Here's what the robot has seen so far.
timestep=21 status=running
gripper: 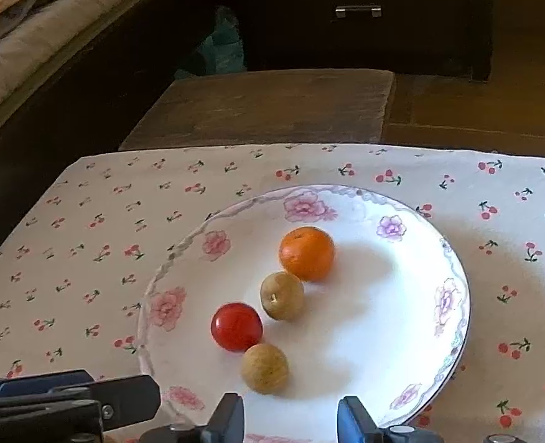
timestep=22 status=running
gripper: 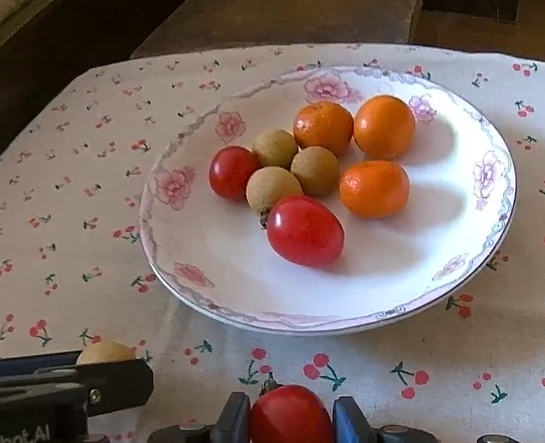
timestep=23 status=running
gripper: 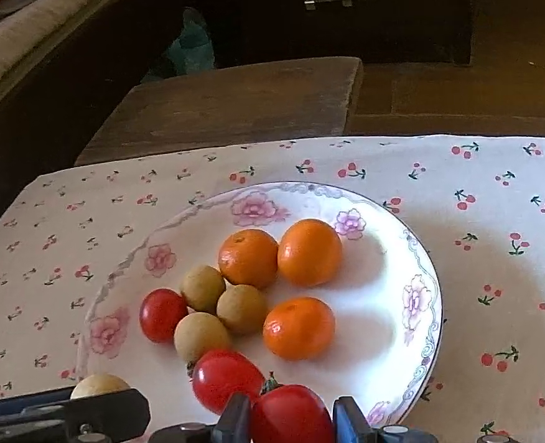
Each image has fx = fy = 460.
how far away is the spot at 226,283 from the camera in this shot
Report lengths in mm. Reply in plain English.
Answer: The picture puts the spot at 226,283 at a depth of 248 mm.
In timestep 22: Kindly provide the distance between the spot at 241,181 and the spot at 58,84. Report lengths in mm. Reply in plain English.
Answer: The actual distance between the spot at 241,181 and the spot at 58,84 is close to 352 mm.
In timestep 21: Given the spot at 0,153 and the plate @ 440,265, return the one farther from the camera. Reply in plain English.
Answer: Of the spot at 0,153 and the plate @ 440,265, the camera is farther from the spot at 0,153.
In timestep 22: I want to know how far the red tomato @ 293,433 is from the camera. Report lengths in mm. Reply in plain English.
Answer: Relative to the camera, the red tomato @ 293,433 sits at a depth of 118 mm.
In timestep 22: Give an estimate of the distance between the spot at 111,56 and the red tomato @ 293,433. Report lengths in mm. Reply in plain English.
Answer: The spot at 111,56 and the red tomato @ 293,433 sit about 556 mm from each other.
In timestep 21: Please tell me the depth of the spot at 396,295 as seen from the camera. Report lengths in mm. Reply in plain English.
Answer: The picture puts the spot at 396,295 at a depth of 261 mm.
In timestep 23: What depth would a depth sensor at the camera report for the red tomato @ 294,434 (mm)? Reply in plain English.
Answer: The depth of the red tomato @ 294,434 is 117 mm.
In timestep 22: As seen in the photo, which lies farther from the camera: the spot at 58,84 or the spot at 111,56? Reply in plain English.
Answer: Of the spot at 58,84 and the spot at 111,56, the camera is farther from the spot at 111,56.
